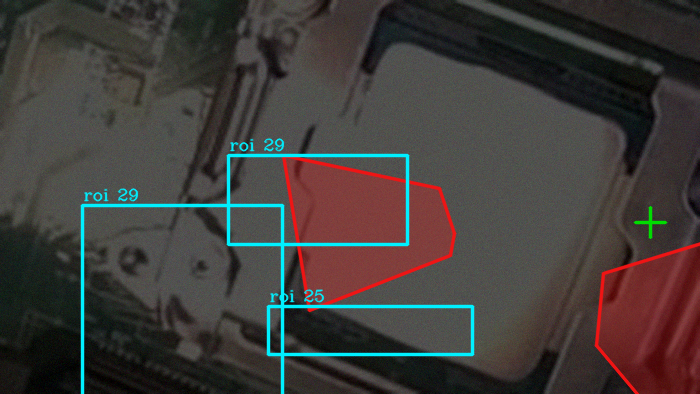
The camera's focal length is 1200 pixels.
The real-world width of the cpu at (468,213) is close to 3.9 cm.
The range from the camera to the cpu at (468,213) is 17.5 cm.
